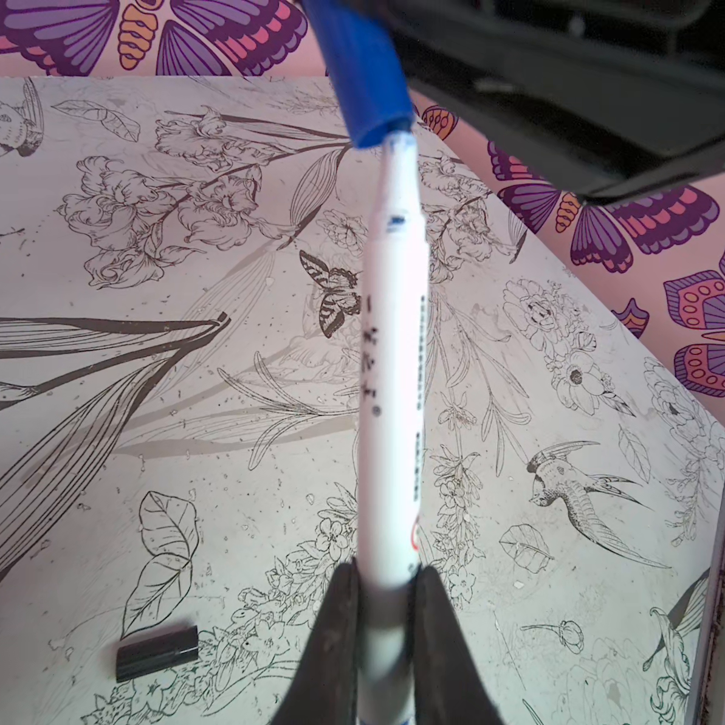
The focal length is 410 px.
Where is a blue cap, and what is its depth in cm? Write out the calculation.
Location: (356, 47)
Endpoints: (329, 77), (396, 53)
Size in pixels = √((396 - 329)² + (77 - 53)²) = 71 px
Physical size ≈ 1.3 cm
Depth = focal length · physical size / size in pixels = 410 · 1.3 / 71 = 7.5 cm
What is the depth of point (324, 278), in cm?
37.7
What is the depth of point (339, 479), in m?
0.284
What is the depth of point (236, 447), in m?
0.267
